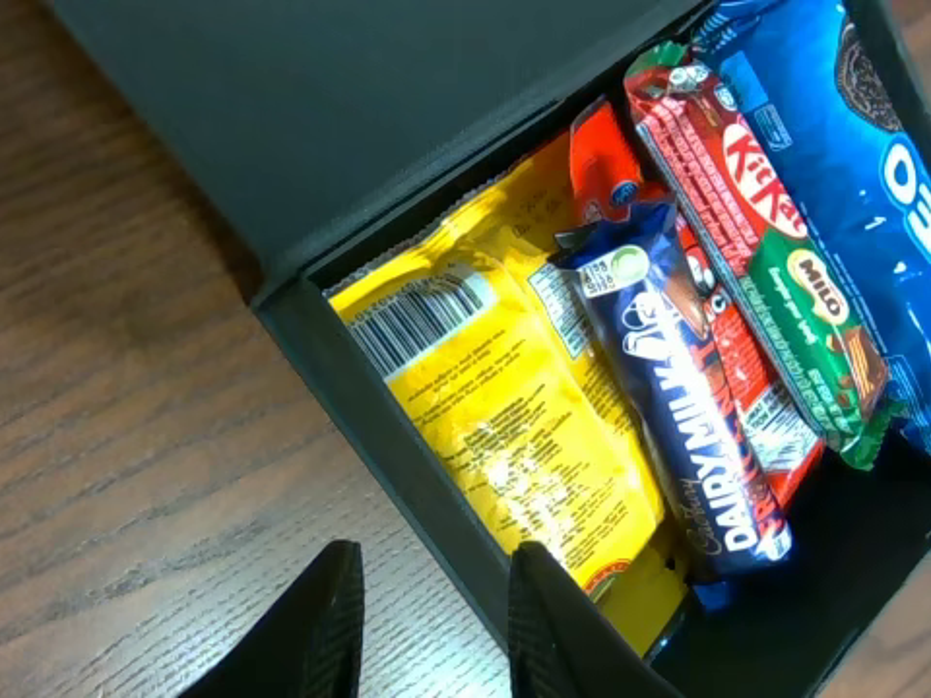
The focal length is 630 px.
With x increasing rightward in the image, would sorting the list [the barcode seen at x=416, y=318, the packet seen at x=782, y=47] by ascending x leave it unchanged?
Yes
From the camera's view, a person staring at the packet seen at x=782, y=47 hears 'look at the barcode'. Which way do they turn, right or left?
Left
